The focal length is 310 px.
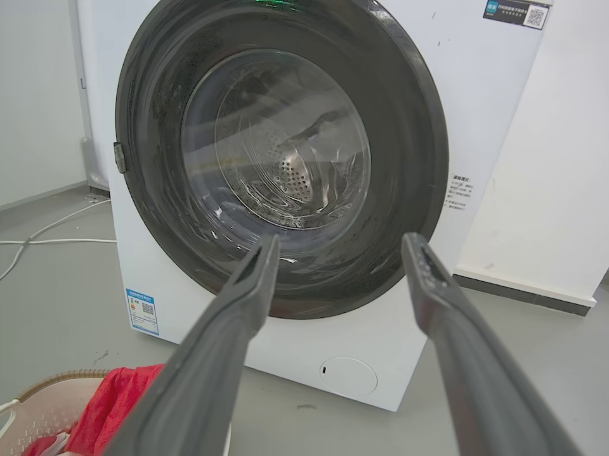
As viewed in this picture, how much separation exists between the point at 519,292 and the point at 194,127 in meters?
1.148

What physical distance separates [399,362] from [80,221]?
50.86 inches

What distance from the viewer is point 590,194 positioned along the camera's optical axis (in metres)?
0.840

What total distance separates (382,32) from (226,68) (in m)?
0.228

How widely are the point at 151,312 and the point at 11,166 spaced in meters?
0.891

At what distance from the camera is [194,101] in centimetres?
48.0

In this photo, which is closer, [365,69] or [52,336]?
[365,69]

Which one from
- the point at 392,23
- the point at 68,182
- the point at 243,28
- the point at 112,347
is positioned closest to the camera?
the point at 392,23

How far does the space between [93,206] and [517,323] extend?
170.8 centimetres

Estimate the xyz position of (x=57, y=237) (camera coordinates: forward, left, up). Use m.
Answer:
(1.159, 0.869, -0.032)

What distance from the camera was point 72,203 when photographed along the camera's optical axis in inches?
55.37

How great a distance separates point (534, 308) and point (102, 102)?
1345 millimetres

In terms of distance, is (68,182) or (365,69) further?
(68,182)

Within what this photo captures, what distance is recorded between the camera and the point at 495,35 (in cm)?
34.1

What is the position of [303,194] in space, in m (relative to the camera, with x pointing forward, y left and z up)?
(0.523, 0.002, 0.058)

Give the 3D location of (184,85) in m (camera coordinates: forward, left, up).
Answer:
(0.464, 0.173, 0.207)

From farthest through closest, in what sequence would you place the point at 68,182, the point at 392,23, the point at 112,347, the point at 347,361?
the point at 68,182 > the point at 112,347 > the point at 347,361 > the point at 392,23

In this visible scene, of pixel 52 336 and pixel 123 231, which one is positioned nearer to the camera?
pixel 123 231

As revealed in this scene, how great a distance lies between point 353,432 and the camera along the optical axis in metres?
0.616

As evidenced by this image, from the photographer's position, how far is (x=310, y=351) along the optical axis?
2.065 feet

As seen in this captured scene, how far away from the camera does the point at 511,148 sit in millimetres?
859

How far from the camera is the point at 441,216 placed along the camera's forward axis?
0.431m

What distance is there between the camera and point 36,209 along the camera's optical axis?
1319mm
